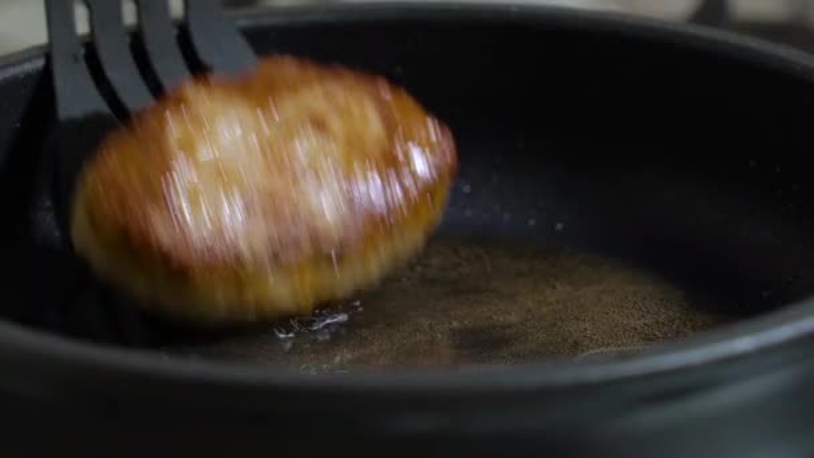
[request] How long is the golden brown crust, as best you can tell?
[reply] Around 10.0 cm
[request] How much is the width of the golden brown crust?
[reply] Around 6.1 cm
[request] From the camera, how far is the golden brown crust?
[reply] Around 41.4 cm
